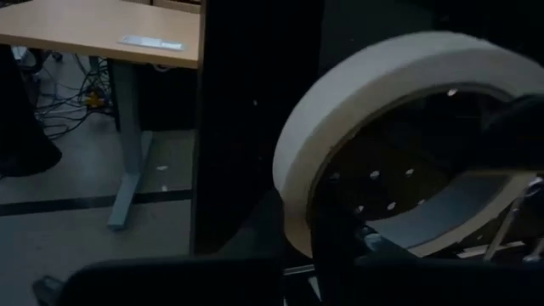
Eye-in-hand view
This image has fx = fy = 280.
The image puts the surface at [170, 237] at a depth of 1173 mm.
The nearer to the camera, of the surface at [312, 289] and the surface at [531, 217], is the surface at [312, 289].
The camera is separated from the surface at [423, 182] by 136 mm.
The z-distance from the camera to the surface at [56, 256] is 1022 mm.
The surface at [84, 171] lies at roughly 1418 mm from the camera.
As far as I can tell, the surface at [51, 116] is 1705 mm from the camera.
